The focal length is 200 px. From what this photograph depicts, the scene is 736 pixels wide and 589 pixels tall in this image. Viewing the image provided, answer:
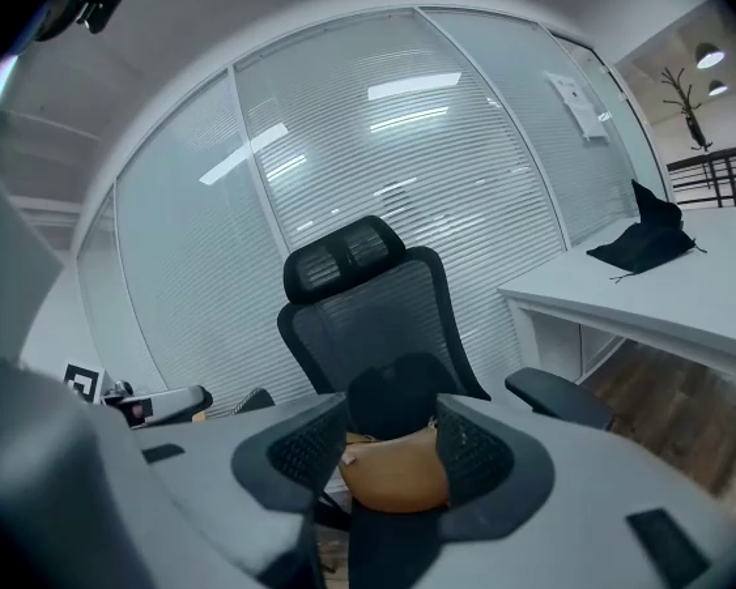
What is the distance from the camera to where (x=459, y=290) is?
686 millimetres

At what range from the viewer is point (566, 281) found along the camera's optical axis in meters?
0.42

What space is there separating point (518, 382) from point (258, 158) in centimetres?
113.3

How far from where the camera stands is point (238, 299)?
739 mm

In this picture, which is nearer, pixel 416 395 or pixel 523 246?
pixel 416 395

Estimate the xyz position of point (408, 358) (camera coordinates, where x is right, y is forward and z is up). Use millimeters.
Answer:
(113, 537, -182)

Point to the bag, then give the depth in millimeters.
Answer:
(394, 470), 335 millimeters

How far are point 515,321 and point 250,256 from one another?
1059mm

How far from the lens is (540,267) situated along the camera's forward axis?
0.63m

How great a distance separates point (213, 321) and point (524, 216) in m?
1.39

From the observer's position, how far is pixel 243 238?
28.05 inches

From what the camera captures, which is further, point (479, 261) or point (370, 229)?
point (479, 261)

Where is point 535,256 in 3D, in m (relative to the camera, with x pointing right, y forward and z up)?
(0.686, 0.647, 0.159)

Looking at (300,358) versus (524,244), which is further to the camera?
(524,244)

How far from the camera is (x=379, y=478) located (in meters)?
0.34

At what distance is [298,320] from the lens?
0.60 metres

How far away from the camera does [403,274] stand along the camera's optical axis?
1.893ft

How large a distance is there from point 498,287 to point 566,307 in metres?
0.31
